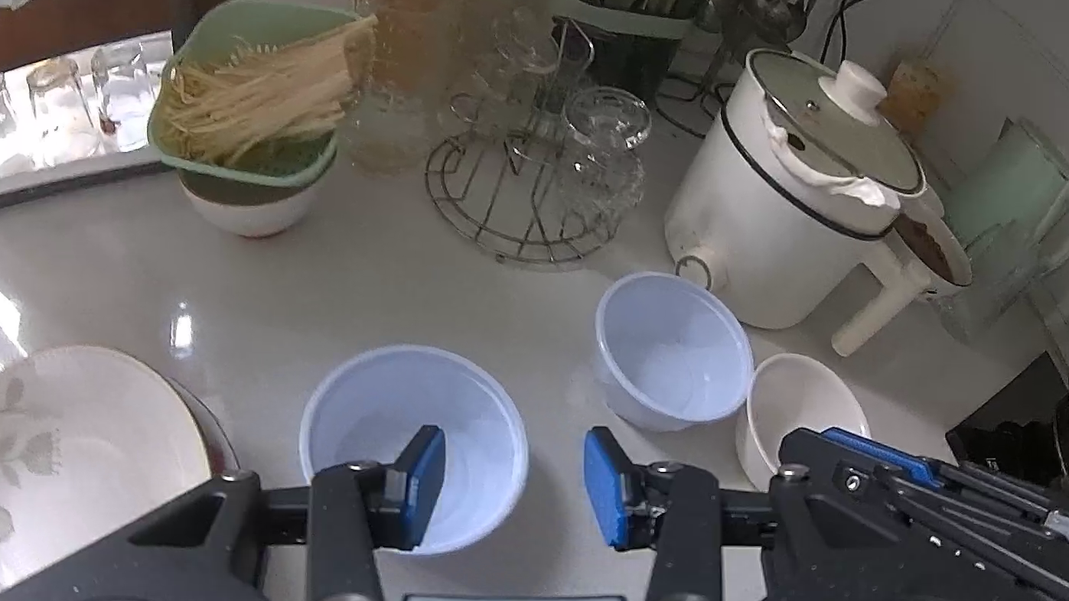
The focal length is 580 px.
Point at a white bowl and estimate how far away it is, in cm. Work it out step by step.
Pixel: (373, 401)
Opposite edges: (327, 377), (512, 507)
Apparent size = √((512 − 327)² + (507 − 377)²) = 226 px
Real size ≈ 12.1 cm
Distance = focal length × real size ÷ apparent size = 580 × 12.1 ÷ 226 = 31.1 cm
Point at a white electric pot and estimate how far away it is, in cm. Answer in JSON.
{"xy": [799, 177], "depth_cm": 35.3}
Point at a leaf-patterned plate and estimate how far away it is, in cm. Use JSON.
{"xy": [72, 442], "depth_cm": 25.9}
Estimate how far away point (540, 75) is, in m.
0.419
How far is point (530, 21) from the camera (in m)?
0.447
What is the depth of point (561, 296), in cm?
44.1
